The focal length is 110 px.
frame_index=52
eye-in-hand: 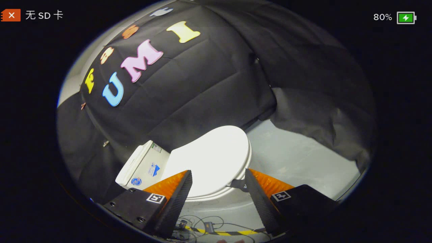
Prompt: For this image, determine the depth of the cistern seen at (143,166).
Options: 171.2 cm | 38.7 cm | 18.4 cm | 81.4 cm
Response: 38.7 cm

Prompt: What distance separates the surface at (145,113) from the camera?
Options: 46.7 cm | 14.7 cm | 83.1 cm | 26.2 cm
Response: 83.1 cm

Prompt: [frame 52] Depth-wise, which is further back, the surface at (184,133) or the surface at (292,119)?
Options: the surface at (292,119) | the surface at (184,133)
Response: the surface at (184,133)

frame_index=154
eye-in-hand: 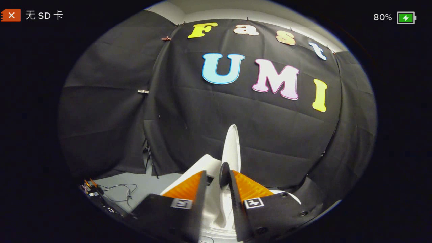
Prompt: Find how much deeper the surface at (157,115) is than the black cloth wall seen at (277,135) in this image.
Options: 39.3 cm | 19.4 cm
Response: 19.4 cm

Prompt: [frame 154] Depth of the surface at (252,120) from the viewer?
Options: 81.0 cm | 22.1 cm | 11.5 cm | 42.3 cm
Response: 81.0 cm

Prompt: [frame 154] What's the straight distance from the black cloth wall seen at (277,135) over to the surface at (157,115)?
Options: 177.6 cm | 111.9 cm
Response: 111.9 cm

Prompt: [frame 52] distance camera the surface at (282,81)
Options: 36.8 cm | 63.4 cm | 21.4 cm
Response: 63.4 cm

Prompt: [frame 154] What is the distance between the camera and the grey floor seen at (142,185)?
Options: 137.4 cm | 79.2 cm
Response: 79.2 cm

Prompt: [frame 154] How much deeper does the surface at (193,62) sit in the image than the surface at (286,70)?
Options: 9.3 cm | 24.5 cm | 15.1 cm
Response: 15.1 cm

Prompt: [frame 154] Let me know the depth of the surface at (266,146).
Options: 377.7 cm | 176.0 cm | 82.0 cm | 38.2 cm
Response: 82.0 cm

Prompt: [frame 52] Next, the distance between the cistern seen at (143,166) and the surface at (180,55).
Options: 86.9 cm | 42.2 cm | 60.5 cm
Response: 86.9 cm

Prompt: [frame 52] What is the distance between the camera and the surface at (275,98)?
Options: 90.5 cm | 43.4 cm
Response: 90.5 cm

